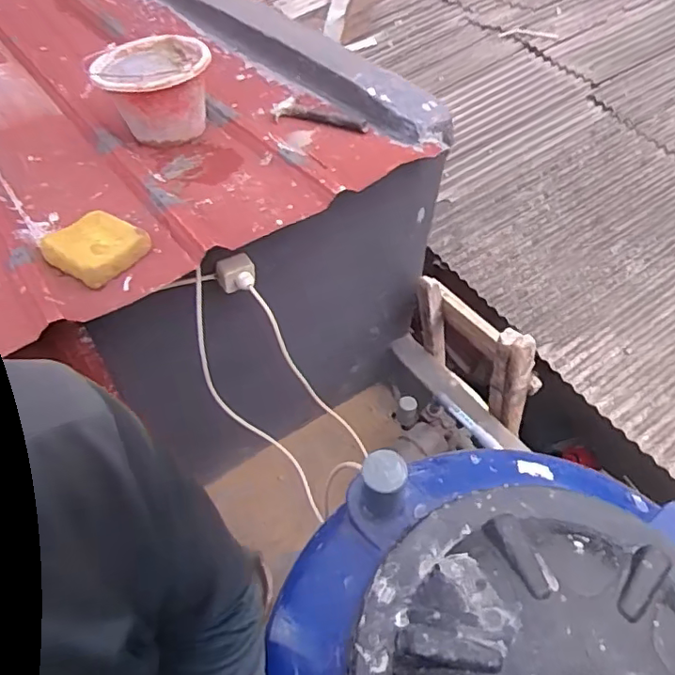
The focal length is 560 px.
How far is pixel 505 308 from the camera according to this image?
105.76 inches

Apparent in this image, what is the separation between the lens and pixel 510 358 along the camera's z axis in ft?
4.241

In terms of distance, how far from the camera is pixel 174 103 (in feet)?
3.700

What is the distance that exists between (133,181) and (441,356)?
97.5 cm

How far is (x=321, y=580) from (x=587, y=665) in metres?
0.306

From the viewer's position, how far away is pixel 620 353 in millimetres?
2569

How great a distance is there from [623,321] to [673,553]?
2.274m

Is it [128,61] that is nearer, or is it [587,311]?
[128,61]

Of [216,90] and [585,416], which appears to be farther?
[585,416]

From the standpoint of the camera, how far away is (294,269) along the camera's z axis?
128.2cm

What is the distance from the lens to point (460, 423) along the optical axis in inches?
56.05

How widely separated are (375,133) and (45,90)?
853 millimetres

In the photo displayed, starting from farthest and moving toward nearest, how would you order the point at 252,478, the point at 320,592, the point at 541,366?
the point at 541,366
the point at 252,478
the point at 320,592

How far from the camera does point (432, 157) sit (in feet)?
3.656

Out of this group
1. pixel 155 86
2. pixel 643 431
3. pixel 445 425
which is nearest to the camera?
pixel 155 86

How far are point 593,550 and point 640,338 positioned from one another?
2.301 metres

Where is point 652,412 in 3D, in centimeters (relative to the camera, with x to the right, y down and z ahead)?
(134.2, 31.8, 239.9)

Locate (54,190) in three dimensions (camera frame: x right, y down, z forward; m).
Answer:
(-0.571, -0.296, 1.135)

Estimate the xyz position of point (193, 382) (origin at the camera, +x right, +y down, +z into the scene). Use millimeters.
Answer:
(-300, 93, 1171)

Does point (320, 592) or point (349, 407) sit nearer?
point (320, 592)

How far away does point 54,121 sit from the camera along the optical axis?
128.9 cm

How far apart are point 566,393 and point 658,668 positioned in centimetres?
208.5

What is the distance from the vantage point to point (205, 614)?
1.351 feet
